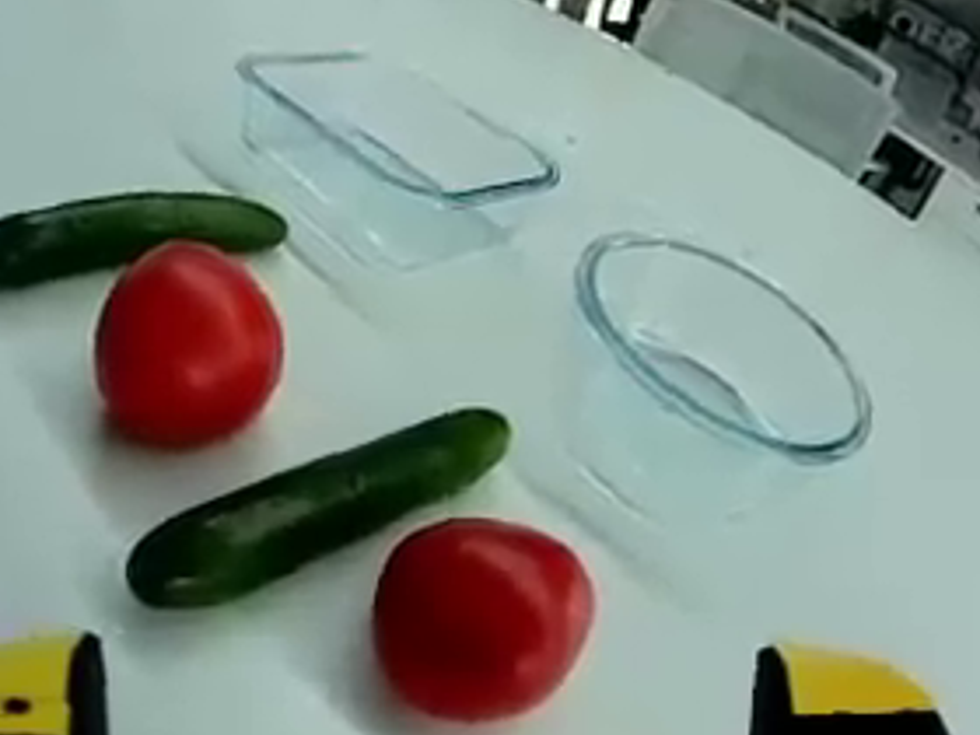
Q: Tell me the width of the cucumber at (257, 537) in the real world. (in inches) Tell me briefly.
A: Close to 1.1 inches.
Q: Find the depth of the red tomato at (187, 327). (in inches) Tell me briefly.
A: About 9.4 inches from the camera.
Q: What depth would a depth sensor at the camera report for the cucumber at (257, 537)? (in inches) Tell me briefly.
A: The cucumber at (257, 537) sits about 8.4 inches away.
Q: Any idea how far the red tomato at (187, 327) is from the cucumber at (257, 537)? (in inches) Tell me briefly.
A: Estimated: 2.9 inches.
